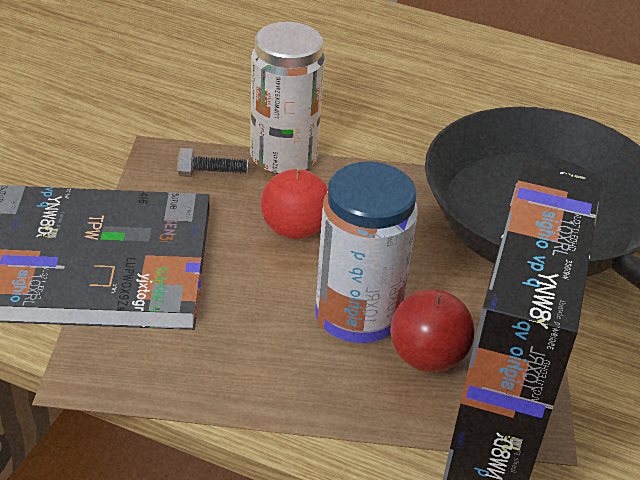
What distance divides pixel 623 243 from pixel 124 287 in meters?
0.475

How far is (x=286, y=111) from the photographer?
986 mm

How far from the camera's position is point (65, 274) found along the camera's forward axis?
0.889 metres

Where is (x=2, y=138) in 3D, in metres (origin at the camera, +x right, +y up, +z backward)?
(-0.330, 0.106, -1.064)

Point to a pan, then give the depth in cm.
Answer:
[547,139], 108.5 cm

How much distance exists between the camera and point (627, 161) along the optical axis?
3.431ft

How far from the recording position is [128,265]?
902mm

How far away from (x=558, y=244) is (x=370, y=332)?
0.230m

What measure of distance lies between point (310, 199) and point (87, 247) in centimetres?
20.5

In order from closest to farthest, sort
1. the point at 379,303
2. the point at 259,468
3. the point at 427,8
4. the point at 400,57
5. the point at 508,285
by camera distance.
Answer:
the point at 508,285 < the point at 259,468 < the point at 379,303 < the point at 400,57 < the point at 427,8

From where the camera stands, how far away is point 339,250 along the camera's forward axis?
0.809m

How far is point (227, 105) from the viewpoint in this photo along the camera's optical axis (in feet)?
3.715

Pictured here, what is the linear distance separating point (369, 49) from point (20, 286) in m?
0.552

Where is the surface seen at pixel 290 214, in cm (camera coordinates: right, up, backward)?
(-2.7, 2.3, -93.2)

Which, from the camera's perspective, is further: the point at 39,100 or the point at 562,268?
the point at 39,100

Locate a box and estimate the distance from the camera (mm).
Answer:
(525, 326), 628 mm

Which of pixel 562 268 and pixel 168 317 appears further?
pixel 168 317

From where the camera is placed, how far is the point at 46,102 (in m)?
1.117

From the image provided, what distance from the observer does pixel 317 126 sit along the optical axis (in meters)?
1.024
